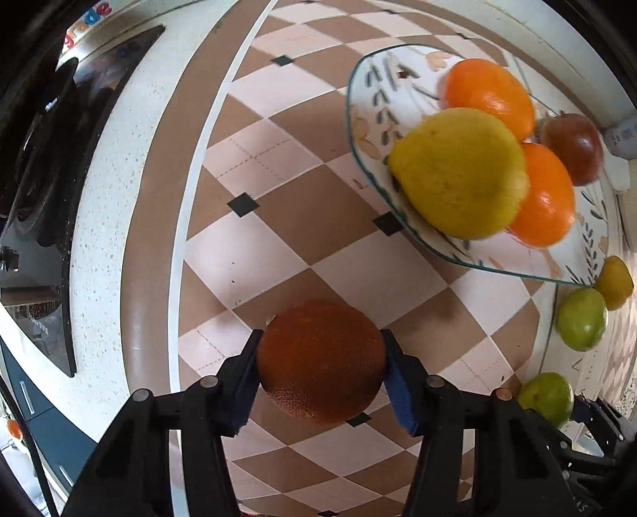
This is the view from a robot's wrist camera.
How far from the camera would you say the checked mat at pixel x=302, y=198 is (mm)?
around 131 mm
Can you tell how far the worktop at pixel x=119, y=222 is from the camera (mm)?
around 129 mm
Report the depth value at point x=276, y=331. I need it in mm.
around 84 mm
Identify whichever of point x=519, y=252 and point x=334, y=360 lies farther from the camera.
point x=519, y=252
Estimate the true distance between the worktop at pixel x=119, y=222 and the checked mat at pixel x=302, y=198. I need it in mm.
around 135 mm
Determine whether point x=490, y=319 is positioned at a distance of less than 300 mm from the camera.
yes
